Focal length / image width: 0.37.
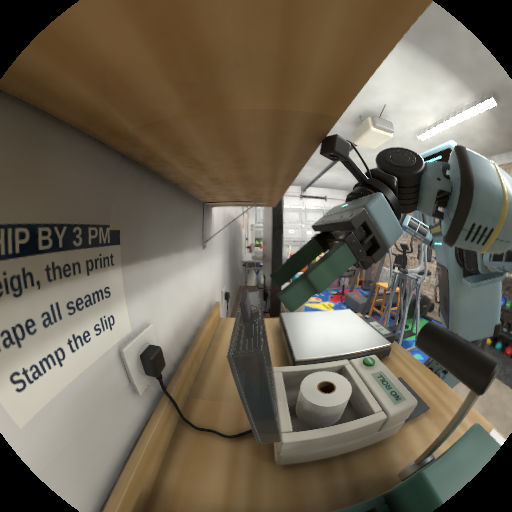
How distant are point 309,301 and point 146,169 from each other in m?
3.550

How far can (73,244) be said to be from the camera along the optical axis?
4.45 inches

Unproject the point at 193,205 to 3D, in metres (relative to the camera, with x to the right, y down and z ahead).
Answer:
(-0.168, -0.136, 0.472)

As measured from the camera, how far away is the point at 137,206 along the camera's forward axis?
8.74 inches

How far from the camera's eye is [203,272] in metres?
0.590

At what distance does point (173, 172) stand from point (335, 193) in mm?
5215

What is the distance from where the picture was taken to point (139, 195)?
0.223 meters

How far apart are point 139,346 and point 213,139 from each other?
27.7cm

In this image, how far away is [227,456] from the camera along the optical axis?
0.171 metres

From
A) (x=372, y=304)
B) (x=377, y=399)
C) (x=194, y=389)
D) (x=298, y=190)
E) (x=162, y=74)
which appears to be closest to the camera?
(x=162, y=74)

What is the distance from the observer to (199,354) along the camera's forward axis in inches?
16.64

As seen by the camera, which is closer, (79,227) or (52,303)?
(52,303)

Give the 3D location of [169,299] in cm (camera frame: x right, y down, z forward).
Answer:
(-17.0, 8.5, 33.4)

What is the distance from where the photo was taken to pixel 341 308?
2981 millimetres

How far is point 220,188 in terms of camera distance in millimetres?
396

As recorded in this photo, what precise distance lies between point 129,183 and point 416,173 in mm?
351

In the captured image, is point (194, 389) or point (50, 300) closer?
point (50, 300)

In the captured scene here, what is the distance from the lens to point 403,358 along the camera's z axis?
0.370m

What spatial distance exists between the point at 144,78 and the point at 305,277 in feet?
0.634

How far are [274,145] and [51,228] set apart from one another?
23.9cm

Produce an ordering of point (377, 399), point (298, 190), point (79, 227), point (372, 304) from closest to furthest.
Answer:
1. point (79, 227)
2. point (377, 399)
3. point (372, 304)
4. point (298, 190)

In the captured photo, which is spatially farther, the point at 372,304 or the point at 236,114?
the point at 372,304

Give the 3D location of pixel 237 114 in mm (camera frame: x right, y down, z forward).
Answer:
(-16, -121, 128)
